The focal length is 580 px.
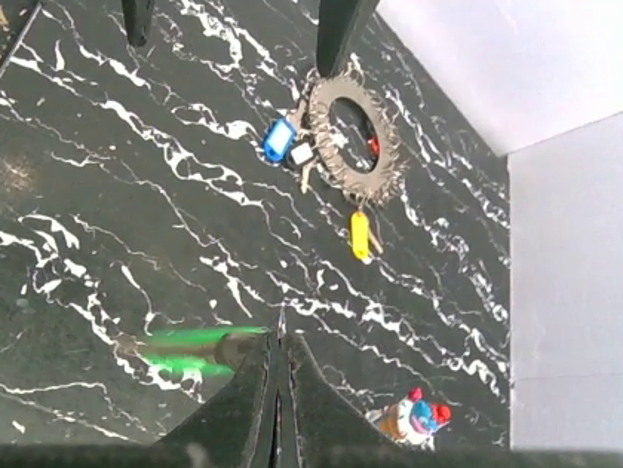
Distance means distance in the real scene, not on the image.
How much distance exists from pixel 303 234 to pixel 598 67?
0.564 m

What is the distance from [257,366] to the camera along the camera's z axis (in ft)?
0.377

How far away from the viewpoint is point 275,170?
0.528 m

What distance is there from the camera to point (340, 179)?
0.596 meters

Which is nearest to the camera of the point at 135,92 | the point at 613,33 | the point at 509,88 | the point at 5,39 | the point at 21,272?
the point at 21,272

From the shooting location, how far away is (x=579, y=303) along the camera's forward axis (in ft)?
2.612

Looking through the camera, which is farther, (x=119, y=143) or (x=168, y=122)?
(x=168, y=122)

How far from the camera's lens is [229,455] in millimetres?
73

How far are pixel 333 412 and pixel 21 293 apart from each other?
0.960 ft

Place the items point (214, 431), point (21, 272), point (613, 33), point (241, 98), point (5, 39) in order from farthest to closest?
1. point (613, 33)
2. point (241, 98)
3. point (5, 39)
4. point (21, 272)
5. point (214, 431)

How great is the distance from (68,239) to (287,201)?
0.217 meters

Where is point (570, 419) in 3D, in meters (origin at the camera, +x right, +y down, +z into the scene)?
(0.324, 0.232, 0.725)

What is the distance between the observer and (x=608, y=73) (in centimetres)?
85.2

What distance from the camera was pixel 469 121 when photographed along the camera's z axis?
914 millimetres

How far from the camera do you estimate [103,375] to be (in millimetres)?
352

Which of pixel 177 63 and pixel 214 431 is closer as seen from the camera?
pixel 214 431

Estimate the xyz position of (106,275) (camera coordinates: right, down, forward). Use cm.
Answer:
(-13.4, 2.7, 37.3)

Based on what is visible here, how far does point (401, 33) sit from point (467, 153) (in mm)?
198

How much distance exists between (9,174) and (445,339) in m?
0.508

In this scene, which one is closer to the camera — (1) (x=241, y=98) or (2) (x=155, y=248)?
(2) (x=155, y=248)

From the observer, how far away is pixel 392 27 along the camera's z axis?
78.5cm

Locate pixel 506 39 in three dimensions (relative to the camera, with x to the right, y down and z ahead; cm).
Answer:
(26.8, -26.6, 82.7)

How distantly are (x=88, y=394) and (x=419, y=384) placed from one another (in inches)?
14.88
